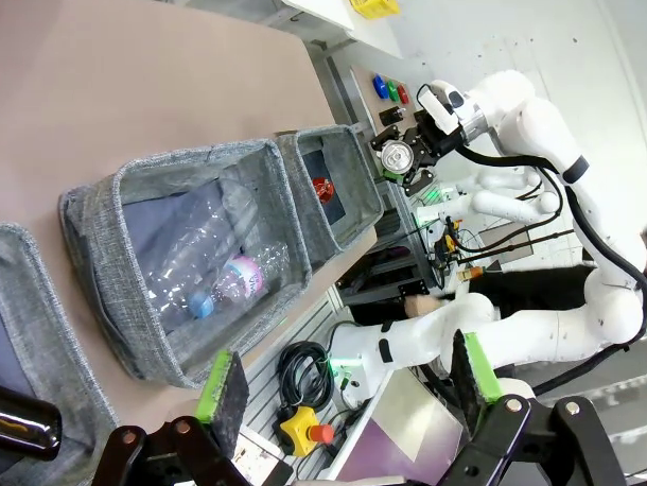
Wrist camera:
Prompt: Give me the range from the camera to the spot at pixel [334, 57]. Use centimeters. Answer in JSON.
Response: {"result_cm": 333.0}

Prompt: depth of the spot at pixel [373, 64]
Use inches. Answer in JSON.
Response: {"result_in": 127.6}

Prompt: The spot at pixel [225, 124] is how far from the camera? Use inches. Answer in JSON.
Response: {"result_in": 23.7}

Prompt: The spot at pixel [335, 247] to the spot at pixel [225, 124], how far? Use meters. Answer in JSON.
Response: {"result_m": 0.276}

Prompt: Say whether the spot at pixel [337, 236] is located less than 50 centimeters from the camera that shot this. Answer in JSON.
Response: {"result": false}

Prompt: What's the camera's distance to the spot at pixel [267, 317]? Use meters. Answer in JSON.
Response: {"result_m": 0.477}

